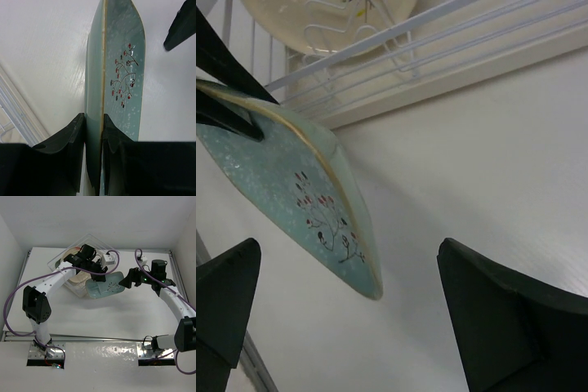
Query: What lateral correction lines the TCP up with the cream plate located at 324,16? Roughly is fine. Reply in plain English.
Result: I'd say 3 cm to the left.
Query: Quick check: fingertips to the cream plate located at 324,16, along the approach axis, how far? Roughly is fine. Reply in plain English.
Result: Approximately 31 cm.
